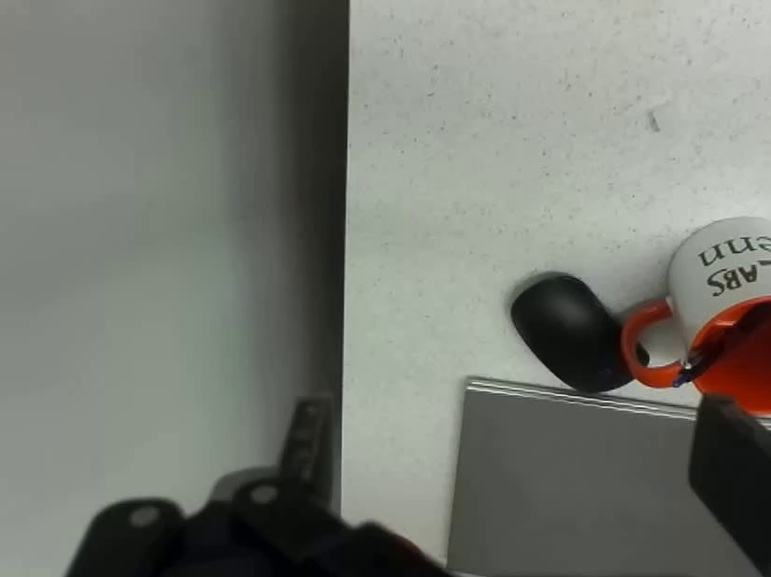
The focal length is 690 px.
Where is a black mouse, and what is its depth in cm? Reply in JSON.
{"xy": [567, 330], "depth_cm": 48.8}
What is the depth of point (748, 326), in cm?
41.1
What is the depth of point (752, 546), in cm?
13.4
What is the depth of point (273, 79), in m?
0.534
